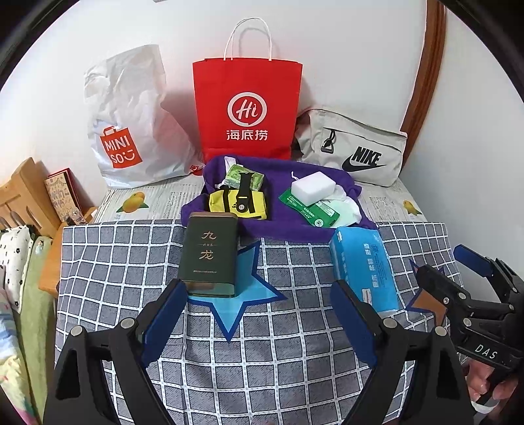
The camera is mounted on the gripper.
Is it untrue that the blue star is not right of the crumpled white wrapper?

No

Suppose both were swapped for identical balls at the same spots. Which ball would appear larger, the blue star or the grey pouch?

The blue star

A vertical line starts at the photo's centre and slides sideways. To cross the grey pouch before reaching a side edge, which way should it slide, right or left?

Right

